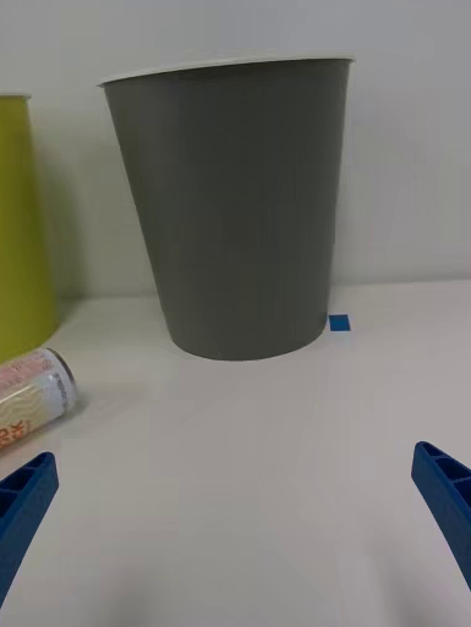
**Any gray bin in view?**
yes

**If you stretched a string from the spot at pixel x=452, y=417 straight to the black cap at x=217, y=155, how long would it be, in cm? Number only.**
black cap not visible

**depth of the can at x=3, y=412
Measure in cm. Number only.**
30.7

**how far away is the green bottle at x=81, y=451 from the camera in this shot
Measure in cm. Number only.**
can't see any green bottle

